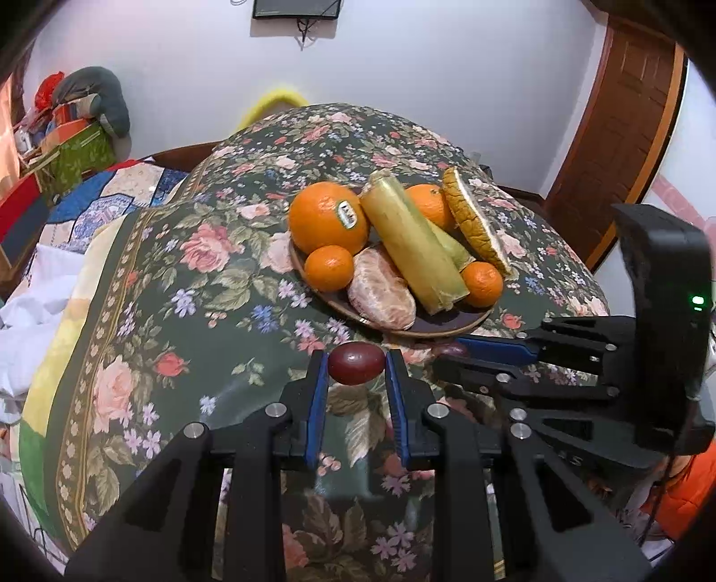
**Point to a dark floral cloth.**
(188, 287)

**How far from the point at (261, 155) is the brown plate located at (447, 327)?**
46.4 cm

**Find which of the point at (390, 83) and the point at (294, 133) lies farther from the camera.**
the point at (390, 83)

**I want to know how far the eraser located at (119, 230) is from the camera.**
I can't find the eraser in this picture.

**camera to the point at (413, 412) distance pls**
7.9 cm

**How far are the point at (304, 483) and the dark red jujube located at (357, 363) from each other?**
7.2 cm

